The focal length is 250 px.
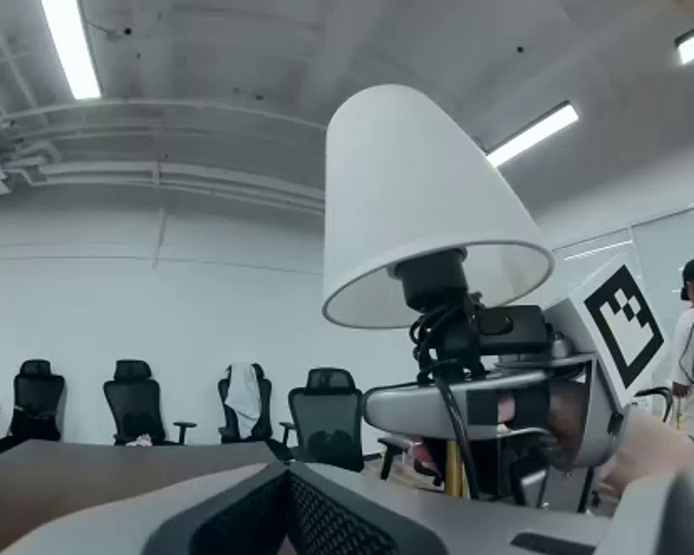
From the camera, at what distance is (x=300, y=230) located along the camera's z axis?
2.920 meters

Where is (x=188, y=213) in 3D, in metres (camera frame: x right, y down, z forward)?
(-1.591, -0.740, 2.346)

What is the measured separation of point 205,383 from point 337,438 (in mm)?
1334

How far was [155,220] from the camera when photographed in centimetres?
214.5

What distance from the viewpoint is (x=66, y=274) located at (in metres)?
1.524

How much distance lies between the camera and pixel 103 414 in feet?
4.344

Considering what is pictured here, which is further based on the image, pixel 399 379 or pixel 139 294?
pixel 399 379

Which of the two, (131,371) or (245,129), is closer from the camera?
(131,371)

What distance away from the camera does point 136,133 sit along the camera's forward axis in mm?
1755

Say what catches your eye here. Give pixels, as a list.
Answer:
- shade (428, 208)

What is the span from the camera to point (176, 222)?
2255 mm

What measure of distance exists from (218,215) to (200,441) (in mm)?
2305

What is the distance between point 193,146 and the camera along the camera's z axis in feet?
7.114

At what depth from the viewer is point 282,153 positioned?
2.515m

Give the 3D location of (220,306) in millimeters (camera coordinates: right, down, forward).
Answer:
(-1187, 238, 2197)

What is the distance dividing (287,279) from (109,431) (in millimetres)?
2307

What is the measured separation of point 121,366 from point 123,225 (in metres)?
1.442

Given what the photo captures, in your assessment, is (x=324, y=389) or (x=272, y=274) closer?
(x=324, y=389)
